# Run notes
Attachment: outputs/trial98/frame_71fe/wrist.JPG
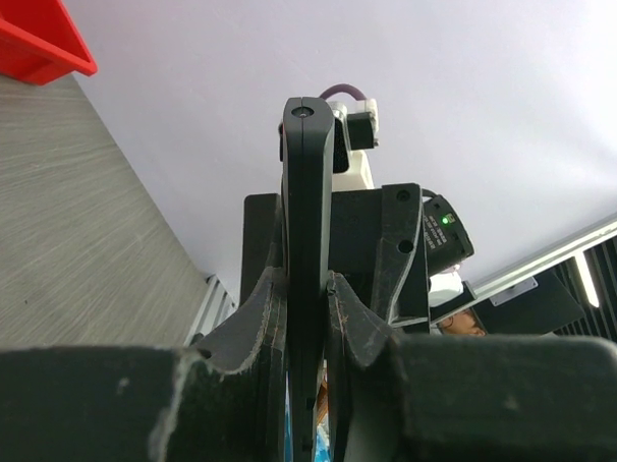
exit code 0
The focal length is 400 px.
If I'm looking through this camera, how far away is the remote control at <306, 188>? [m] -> 0.097 m
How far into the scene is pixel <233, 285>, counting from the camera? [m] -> 0.824 m
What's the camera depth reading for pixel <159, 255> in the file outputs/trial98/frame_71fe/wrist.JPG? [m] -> 0.641 m
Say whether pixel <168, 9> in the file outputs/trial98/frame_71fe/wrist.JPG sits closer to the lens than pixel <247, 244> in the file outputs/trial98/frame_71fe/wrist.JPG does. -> No
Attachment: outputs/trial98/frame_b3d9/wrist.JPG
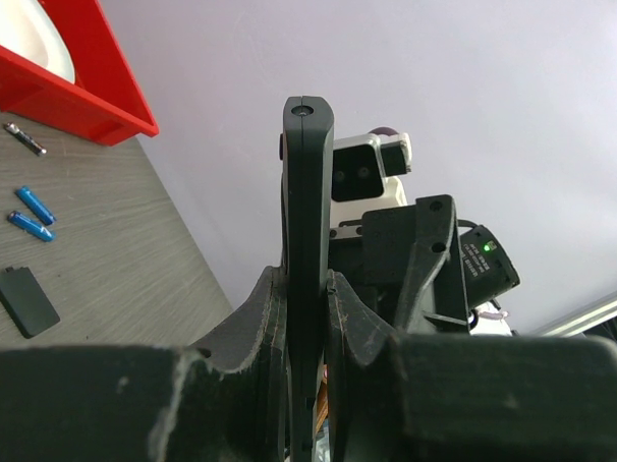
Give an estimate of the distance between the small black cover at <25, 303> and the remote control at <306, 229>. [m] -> 0.324 m
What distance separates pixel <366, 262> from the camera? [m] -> 0.254 m
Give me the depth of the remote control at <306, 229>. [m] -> 0.111 m
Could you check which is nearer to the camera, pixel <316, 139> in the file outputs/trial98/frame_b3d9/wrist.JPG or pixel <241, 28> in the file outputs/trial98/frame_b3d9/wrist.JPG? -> Pixel <316, 139> in the file outputs/trial98/frame_b3d9/wrist.JPG
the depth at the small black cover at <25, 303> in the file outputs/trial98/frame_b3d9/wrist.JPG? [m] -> 0.329 m
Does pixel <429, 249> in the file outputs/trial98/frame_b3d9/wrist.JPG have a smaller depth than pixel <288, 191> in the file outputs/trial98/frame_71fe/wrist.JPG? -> No
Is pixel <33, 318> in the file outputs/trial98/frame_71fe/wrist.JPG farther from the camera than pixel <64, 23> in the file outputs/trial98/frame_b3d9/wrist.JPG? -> No
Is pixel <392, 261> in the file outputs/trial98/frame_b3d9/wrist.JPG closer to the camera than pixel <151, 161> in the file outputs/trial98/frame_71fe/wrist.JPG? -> Yes
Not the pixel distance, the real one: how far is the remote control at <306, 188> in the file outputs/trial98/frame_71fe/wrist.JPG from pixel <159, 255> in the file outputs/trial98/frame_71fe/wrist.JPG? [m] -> 0.595 m
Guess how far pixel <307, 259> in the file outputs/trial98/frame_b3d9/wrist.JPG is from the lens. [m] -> 0.115 m
